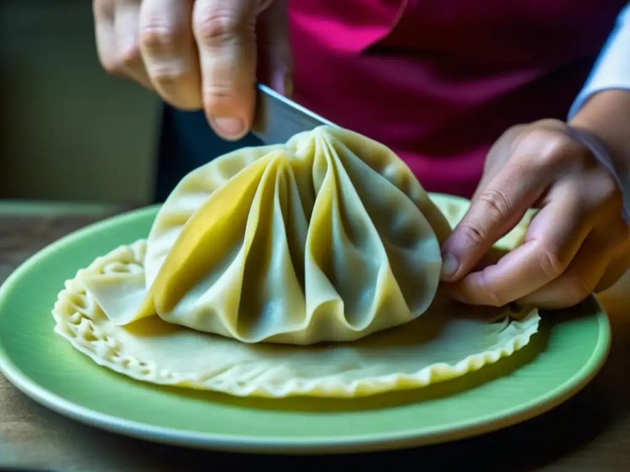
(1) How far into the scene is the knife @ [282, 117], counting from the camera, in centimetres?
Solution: Around 54.2cm.
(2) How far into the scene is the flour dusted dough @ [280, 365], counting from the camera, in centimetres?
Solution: Around 43.6cm.
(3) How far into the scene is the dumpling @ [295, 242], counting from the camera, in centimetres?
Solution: Around 48.2cm.
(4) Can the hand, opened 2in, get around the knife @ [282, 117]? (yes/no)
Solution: yes
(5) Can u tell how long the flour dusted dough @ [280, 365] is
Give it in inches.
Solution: It comes to about 6.9in.
